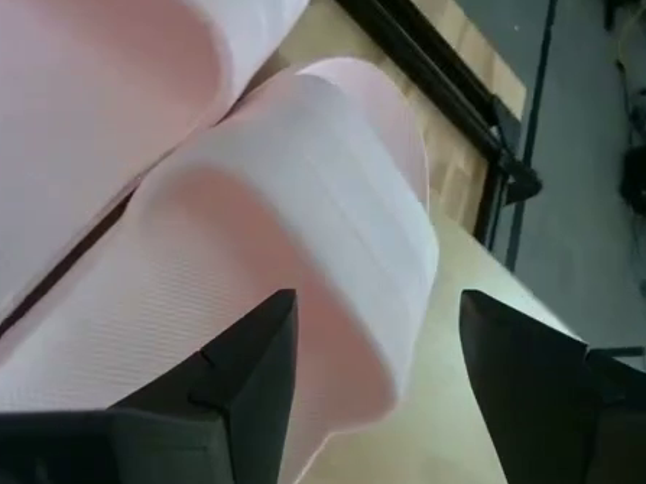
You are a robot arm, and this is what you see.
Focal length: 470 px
Horizontally, the pink slide located at (279, 207) is offset from the gripper to the left.
The gripper's remaining advance to be level with the pink slide located at (279, 207) is 0.9 inches.
Viewed through the wrist-mounted camera, the pink slide located at (279, 207) is displaced vertically from the gripper's boresight by 0.7 inches up.
